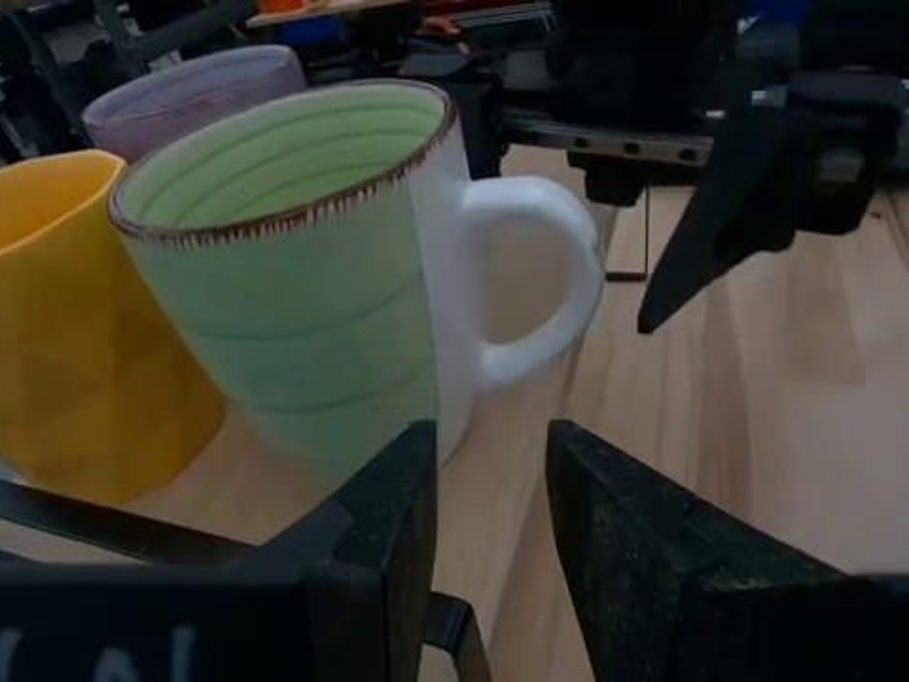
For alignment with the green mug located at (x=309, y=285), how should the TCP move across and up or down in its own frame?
left: 4.0 cm, up: 2.2 cm

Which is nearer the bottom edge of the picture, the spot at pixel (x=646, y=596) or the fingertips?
the spot at pixel (x=646, y=596)

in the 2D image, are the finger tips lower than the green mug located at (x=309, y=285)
yes

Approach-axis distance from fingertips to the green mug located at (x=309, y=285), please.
approximately 3.5 cm

